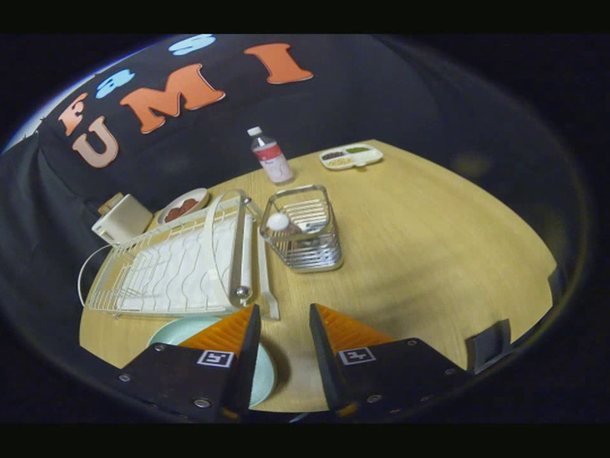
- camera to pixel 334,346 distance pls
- Roughly 8.2 centimetres.
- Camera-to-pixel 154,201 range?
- Looks like 56.7 centimetres.
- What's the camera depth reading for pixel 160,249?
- Its depth is about 35.8 centimetres.
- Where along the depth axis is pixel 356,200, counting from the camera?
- Depth: 32.0 centimetres.
